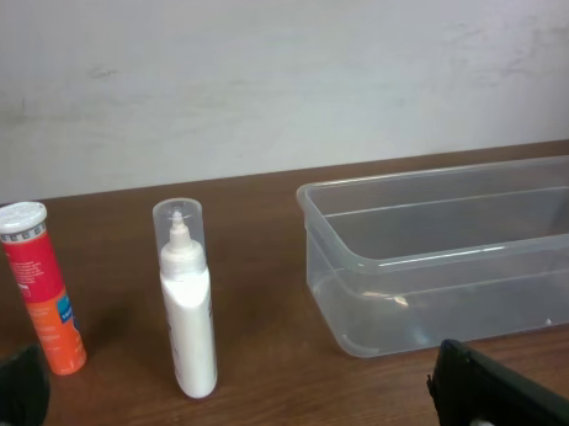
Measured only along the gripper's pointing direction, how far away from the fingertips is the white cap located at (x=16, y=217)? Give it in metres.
About 0.155 m.

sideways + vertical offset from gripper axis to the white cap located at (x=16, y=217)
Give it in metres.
Left: 0.142 m, down: 0.035 m.

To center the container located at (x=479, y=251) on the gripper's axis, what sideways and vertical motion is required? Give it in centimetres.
Right: 16.0 cm, down: 6.4 cm.

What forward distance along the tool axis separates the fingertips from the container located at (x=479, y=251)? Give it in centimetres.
About 16.2 cm.

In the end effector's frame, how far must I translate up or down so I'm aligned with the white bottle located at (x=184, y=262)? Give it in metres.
Down: 0.055 m.

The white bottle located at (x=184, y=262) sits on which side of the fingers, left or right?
Left.

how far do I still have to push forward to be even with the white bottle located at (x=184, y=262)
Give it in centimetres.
About 13.3 cm.

